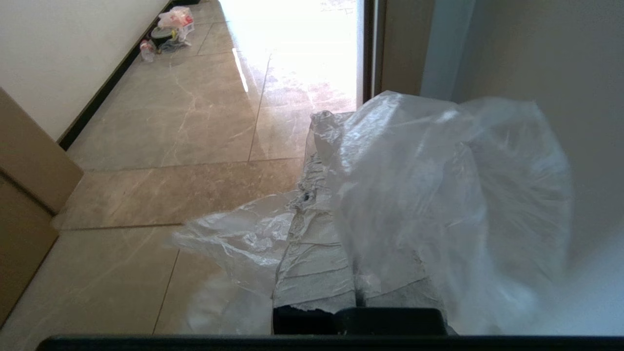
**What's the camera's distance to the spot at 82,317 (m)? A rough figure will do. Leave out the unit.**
0.79

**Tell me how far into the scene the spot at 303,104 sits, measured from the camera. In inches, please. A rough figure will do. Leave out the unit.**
51

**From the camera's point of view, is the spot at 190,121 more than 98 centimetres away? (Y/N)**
Y

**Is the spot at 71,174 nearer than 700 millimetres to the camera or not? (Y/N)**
N

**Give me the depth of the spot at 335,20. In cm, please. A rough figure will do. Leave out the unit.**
180

